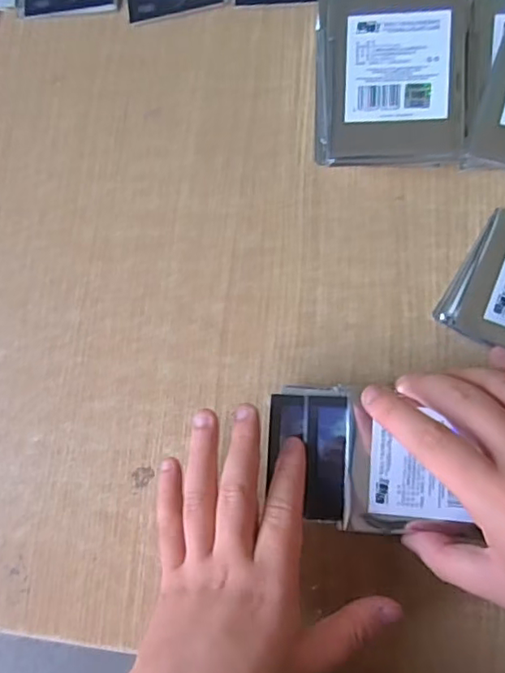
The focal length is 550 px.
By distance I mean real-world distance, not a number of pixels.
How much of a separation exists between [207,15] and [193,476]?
32.5cm

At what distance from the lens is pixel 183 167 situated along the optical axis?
1.272 ft

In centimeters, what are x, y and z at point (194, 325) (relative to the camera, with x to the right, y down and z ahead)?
(-3.9, -0.7, 36.9)

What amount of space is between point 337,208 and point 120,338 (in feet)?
0.556

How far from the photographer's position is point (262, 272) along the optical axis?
373 millimetres

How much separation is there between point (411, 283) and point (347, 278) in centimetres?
4.0

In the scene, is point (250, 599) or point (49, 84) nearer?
point (250, 599)

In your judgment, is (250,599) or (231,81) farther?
(231,81)

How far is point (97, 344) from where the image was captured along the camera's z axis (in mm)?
370

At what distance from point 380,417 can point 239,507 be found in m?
0.086

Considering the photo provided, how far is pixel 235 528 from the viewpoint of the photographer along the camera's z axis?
0.924 ft

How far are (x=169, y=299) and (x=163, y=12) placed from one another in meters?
0.213

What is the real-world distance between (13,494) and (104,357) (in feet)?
0.364

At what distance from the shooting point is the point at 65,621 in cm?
34.2

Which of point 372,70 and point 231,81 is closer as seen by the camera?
point 372,70

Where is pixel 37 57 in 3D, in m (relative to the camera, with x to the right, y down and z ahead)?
(-0.161, -0.208, 0.409)

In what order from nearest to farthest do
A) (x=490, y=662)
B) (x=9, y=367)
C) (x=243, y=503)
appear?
(x=243, y=503)
(x=490, y=662)
(x=9, y=367)

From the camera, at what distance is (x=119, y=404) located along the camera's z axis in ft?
1.192

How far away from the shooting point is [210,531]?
288 millimetres

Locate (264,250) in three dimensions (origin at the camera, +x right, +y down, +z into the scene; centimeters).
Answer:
(0.7, -5.8, 37.6)

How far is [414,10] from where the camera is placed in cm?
34.9

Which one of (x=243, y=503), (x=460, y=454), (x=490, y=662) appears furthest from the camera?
(x=490, y=662)

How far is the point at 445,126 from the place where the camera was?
0.351m
